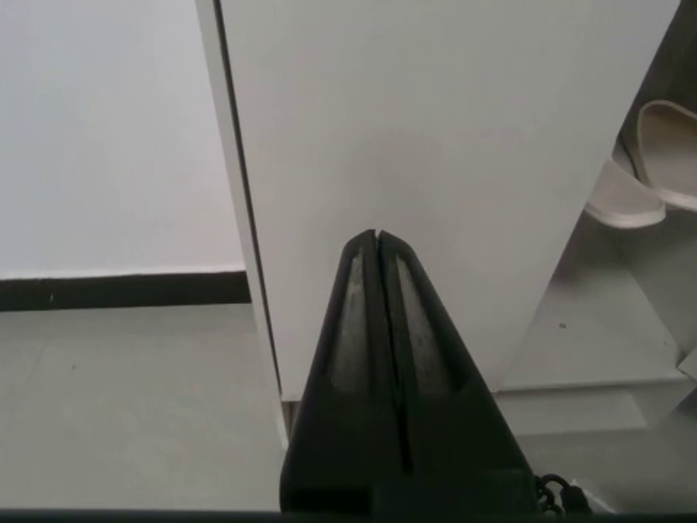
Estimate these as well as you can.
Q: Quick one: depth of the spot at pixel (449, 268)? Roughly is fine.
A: Approximately 17 in.
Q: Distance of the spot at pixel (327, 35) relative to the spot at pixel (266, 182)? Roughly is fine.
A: Approximately 4 in.
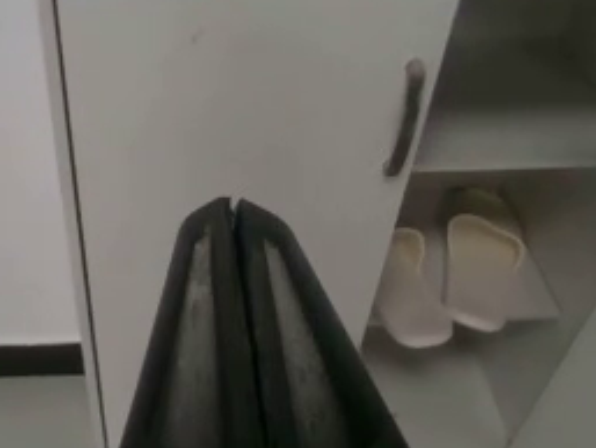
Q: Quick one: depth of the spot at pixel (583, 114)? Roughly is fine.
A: Approximately 34 in.
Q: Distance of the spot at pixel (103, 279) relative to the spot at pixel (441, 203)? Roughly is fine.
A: Approximately 21 in.
